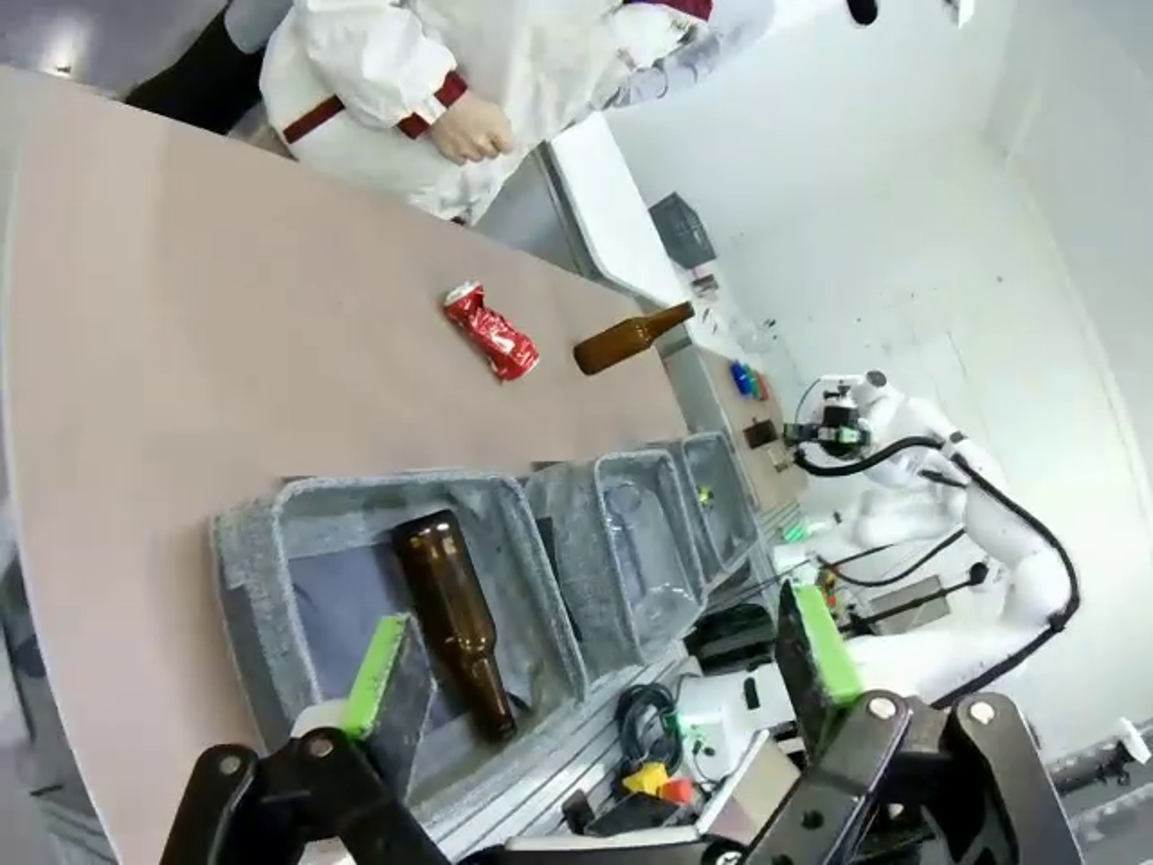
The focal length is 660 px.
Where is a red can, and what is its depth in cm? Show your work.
Location: (492, 332)
Edges: (456, 289), (525, 372)
Span in pixels = √((525 − 456)² + (372 − 289)²) = 108 px
Physical span ≈ 12.6 cm
Depth = focal length × physical span / span in pixels = 660 × 12.6 / 108 = 77.0 cm
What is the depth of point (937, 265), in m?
3.24
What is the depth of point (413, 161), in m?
0.78
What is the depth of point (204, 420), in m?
0.41
